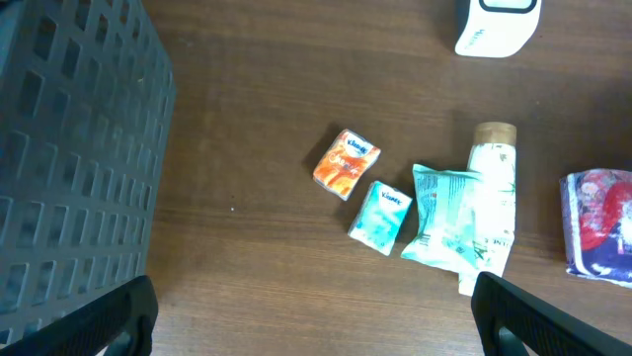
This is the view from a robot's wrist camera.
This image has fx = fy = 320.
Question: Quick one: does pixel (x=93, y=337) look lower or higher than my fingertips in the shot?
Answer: lower

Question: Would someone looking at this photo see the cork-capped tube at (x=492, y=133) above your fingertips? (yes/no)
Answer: yes

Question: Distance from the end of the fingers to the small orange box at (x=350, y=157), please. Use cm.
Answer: 30.9 cm

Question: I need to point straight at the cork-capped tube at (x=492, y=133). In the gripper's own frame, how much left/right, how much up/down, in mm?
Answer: 213 mm to the right and 49 mm down

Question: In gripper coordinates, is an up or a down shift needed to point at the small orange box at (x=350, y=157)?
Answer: down

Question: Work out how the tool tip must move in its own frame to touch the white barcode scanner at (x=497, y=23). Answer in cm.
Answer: 22.8 cm to the right, 7.2 cm up and 37.8 cm forward

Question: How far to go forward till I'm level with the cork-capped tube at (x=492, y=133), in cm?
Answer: 30.4 cm

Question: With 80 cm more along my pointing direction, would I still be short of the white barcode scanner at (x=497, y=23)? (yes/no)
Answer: no

